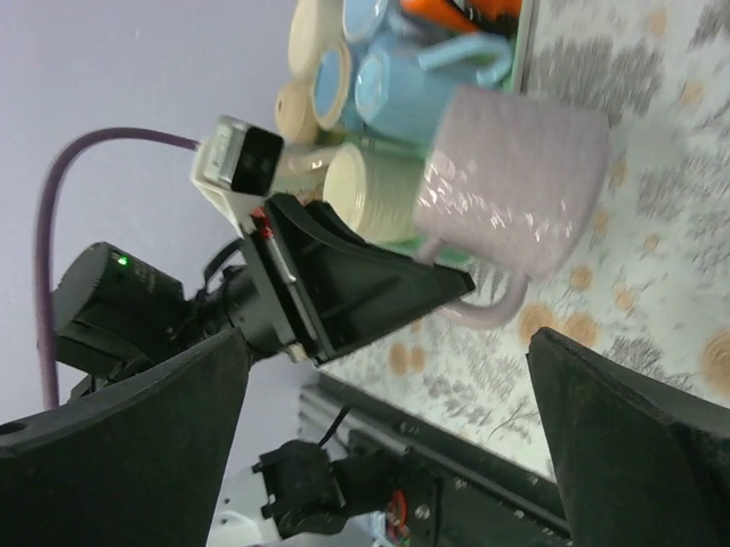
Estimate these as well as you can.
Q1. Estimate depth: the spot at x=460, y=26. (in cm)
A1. 41.9 cm

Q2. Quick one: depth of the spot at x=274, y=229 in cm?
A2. 27.9 cm

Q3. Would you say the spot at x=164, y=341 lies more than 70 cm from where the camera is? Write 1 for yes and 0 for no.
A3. 0

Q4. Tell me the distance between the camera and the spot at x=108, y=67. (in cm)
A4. 70.9 cm

